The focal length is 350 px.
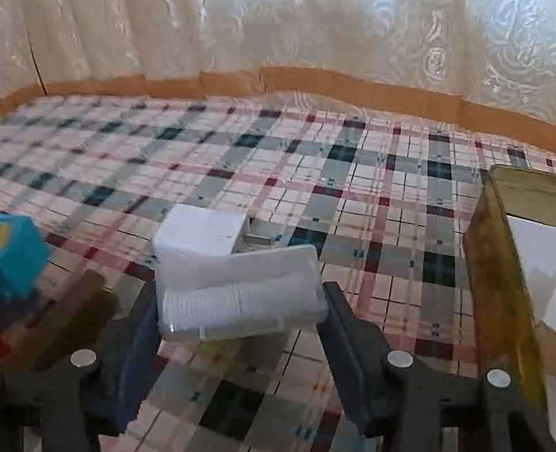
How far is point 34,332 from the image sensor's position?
135 mm

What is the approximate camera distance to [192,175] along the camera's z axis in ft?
0.90

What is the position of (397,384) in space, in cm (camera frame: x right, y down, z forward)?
(2.8, 3.6, 7.2)

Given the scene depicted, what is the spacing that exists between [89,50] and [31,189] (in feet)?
0.79

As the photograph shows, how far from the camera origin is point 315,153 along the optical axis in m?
0.29

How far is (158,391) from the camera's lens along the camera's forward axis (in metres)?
0.14

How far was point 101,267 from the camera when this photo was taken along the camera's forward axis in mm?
199

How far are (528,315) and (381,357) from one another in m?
0.08

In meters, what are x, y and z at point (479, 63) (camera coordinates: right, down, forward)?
(0.197, -0.147, 0.269)

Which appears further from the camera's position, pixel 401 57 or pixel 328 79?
pixel 328 79

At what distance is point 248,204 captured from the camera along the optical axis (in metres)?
0.24

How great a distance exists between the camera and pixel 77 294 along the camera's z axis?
0.511ft

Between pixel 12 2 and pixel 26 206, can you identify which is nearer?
pixel 26 206

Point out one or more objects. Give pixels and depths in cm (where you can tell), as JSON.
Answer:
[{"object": "clear box", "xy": [241, 290]}, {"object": "brown bar", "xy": [63, 319], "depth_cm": 14.3}, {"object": "white charger", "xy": [200, 237], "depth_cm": 19.2}, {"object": "gold tin", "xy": [498, 263], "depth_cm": 14.7}]

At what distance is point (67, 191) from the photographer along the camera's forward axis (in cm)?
26.3

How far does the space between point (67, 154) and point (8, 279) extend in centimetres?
21.2

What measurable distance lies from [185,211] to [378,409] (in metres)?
0.17

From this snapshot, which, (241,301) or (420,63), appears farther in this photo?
(420,63)
